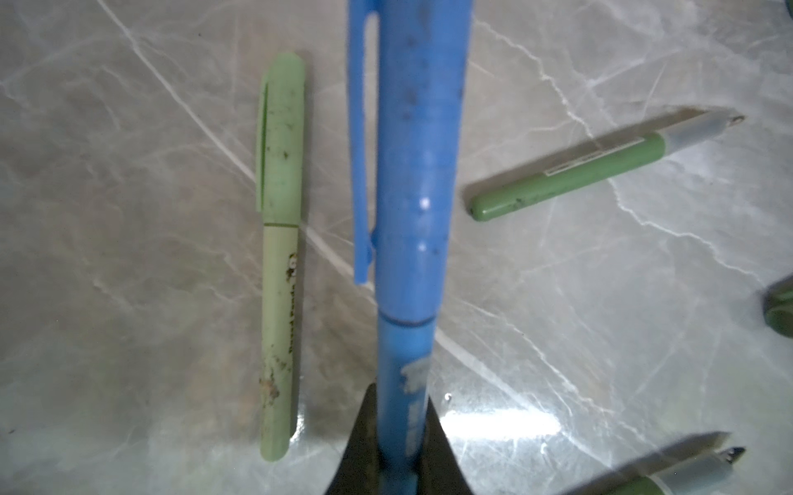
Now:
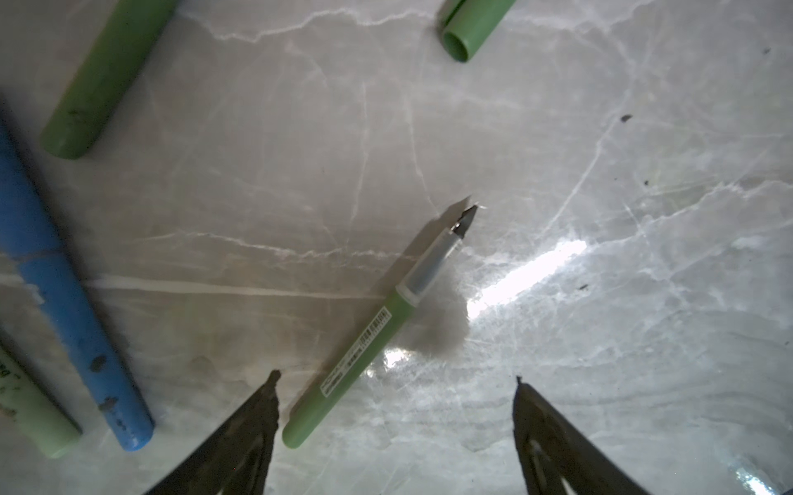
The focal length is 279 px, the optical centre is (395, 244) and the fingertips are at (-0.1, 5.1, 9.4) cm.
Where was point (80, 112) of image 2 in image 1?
[522, 201]
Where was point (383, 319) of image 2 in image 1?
out of view
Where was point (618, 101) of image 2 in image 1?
out of view
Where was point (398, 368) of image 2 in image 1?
out of view
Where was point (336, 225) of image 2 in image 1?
[621, 390]
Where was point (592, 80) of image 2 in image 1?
out of view
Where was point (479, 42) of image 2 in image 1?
out of view
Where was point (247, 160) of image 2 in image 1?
[587, 298]
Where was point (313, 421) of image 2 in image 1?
out of view
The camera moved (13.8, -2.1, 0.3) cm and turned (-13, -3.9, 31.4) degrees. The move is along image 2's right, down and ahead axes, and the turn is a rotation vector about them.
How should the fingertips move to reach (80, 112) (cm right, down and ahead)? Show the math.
Match in image 1: (522, 201)
Lens distortion: small
Without the rotation = (522, 201) rotated by (13, 3.9, -31.4) degrees = (493, 58)
Parallax in x = 493 − 80 = 413 px
Pixels from centre = 493 − 395 = 98 px
Depth = (focal length × move right − pixels from centre × move ahead) ÷ parallax = (279 × 13.8 − 98 × 0.3) ÷ 413 = (3850.2 − 29.4) ÷ 413 = 3820.8 ÷ 413 = 9.3 cm
Right of the camera ≈ -10.6 cm
Down from the camera ≈ -4.1 cm
Offset = (right, down, depth) − fingertips = (-10.6, -4.1, 9.3) − (-0.1, 5.1, 9.4) = (-10.5, -9.2, -0.1) cm
Between the fingers? no
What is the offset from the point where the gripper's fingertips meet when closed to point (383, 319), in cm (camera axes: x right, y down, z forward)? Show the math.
Match in image 1: out of view, so can't triangulate
Estimated depth ≈ 11.1 cm
Right of the camera ≈ -0.5 cm
Down from the camera ≈ 2.8 cm
Offset = (right, down, depth) − fingertips = (-0.5, 2.8, 11.1) − (-0.1, 5.1, 9.4) = (-0.4, -2.3, 1.7) cm
Between the fingers? no
